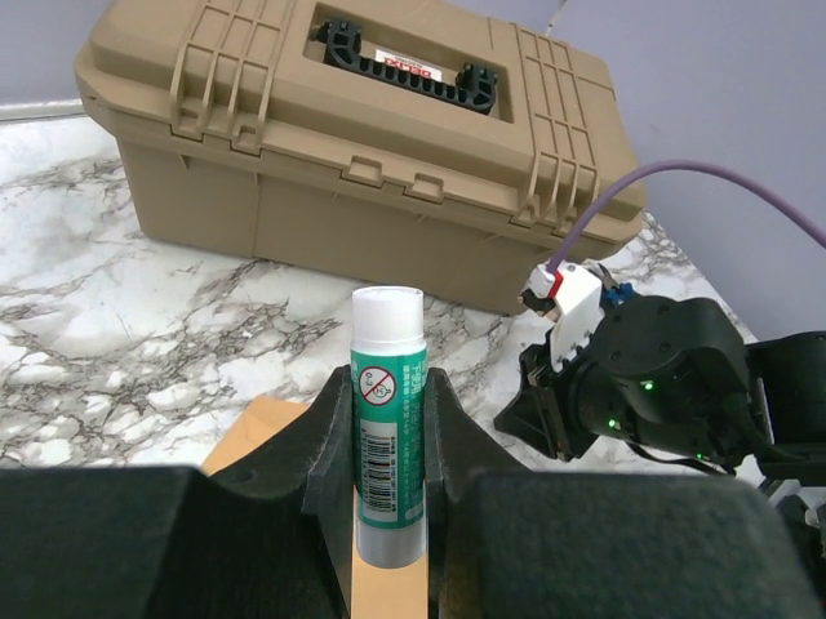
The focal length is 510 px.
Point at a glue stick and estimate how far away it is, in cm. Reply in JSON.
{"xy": [389, 364], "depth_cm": 12.0}
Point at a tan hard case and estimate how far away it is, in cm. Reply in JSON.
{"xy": [265, 151], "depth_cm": 35.6}
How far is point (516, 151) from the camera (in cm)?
38.3
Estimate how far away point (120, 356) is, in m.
0.42
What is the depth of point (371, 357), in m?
0.12
